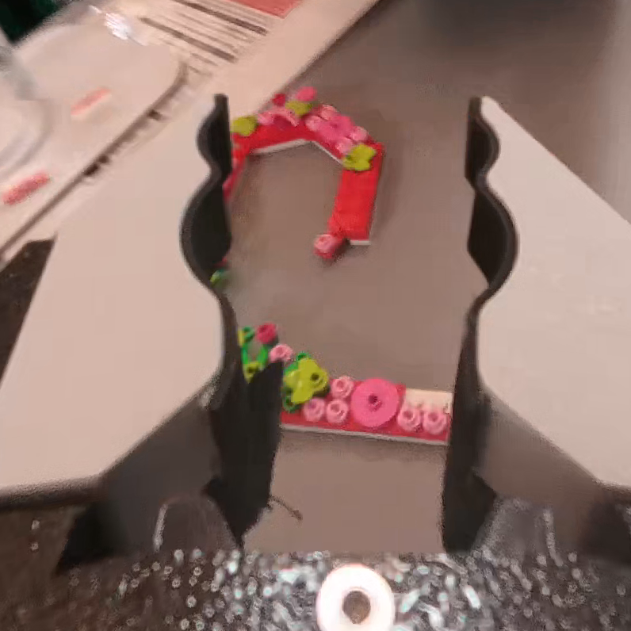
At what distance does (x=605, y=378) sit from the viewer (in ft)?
0.245

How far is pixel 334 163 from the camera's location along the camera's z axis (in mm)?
288

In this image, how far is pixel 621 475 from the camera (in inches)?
2.64

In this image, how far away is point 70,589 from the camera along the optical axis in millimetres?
59

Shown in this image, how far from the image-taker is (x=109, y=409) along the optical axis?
74 mm

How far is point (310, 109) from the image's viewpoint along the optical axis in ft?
0.954
